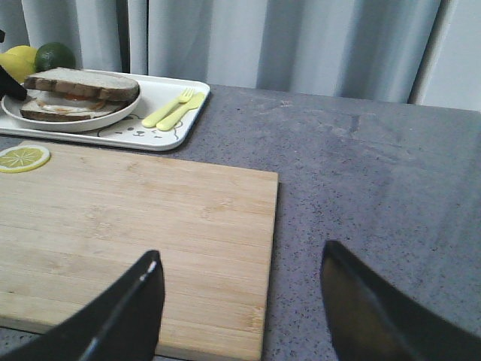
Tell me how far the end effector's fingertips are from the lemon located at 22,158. 0.41 meters
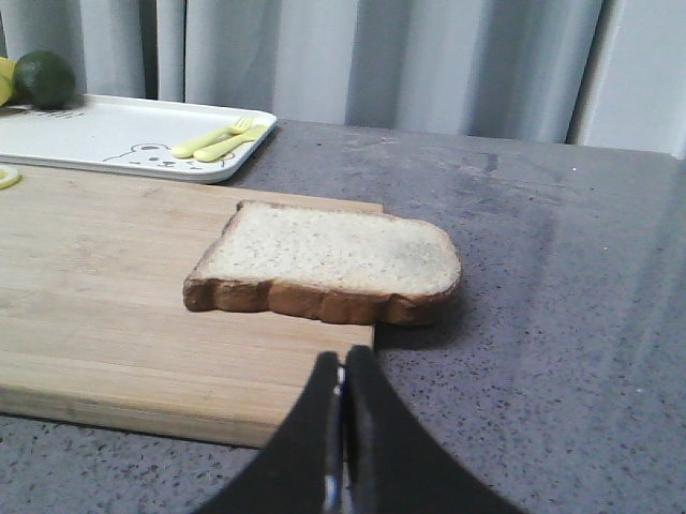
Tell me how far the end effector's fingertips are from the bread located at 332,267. 0.16 meters
